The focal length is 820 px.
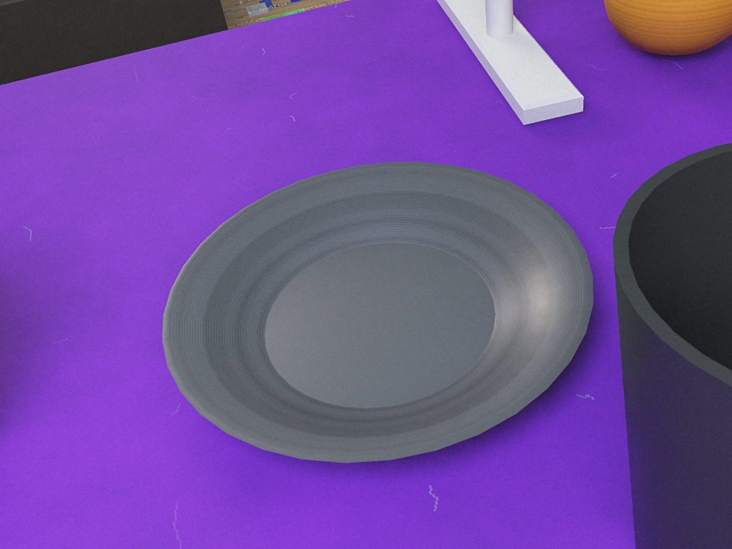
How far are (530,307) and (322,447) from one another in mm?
93

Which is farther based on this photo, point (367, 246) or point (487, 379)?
point (367, 246)

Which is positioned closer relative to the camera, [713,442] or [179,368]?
[713,442]

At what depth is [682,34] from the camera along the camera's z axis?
0.40m

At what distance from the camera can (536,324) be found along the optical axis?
11.13 inches

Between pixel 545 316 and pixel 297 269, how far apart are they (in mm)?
105

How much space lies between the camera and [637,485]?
0.20 metres

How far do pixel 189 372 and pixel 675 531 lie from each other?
162mm

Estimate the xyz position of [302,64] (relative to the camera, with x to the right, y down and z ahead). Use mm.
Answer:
(-37, -123, 481)

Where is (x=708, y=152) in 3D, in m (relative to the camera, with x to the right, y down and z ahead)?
(0.076, -0.027, 0.183)

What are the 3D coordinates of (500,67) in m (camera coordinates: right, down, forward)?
(0.069, -0.106, 0.421)

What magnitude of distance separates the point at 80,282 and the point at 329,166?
0.13 m

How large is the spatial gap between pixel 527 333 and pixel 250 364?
9.9 centimetres

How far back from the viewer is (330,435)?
0.26 metres

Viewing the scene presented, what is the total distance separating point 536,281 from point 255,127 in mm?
198

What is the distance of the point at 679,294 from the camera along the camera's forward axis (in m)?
0.20

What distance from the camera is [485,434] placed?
0.27 meters

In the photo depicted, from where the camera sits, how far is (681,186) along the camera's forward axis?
18.3 cm

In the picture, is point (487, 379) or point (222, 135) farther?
point (222, 135)

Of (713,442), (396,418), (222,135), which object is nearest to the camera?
(713,442)

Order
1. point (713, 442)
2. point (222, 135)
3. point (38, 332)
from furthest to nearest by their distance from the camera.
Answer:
point (222, 135) > point (38, 332) > point (713, 442)

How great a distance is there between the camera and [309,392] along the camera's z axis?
11.24 inches

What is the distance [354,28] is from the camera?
1.663 ft
